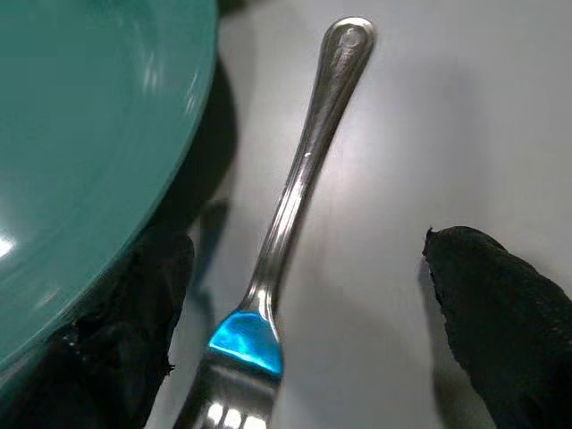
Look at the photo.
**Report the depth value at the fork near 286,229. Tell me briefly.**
Around 11.8 cm.

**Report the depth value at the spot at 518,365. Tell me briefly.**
Around 6.5 cm.

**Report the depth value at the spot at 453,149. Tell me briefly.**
Around 12.2 cm.

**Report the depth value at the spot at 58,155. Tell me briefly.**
Around 12.8 cm.

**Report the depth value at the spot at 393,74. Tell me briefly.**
Around 13.5 cm.

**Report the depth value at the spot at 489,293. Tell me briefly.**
Around 7.5 cm.

